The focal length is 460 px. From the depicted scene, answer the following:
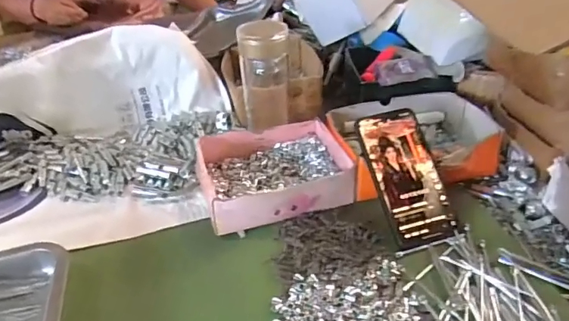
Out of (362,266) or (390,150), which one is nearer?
(362,266)

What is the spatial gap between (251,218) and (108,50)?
0.39m

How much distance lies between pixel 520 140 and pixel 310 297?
35.0 centimetres

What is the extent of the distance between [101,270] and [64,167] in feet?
0.79

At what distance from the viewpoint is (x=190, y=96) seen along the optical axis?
2.504ft

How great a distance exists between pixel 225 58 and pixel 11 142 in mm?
363

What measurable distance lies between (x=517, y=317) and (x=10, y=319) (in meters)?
0.48

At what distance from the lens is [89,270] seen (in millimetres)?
476

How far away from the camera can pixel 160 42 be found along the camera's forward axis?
73.2cm

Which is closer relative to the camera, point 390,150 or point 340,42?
point 390,150

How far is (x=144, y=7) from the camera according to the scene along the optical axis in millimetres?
1379

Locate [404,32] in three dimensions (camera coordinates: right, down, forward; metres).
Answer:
(0.191, -0.203, 0.729)

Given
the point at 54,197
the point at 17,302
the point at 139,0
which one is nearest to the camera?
the point at 17,302

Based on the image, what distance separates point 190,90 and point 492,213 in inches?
19.40

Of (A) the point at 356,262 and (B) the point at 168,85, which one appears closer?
(A) the point at 356,262

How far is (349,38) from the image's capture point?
0.80 metres

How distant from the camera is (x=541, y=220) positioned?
0.51 meters

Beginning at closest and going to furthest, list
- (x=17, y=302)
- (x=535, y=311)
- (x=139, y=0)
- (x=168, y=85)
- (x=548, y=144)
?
(x=535, y=311)
(x=17, y=302)
(x=548, y=144)
(x=168, y=85)
(x=139, y=0)

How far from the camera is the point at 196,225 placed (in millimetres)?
551

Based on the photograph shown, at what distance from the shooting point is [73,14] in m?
1.15

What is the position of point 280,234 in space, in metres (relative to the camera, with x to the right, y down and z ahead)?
(-0.005, 0.084, 0.521)

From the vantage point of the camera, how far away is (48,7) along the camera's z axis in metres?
1.21

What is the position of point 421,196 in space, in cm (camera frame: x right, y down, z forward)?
(15.2, 4.0, 50.9)
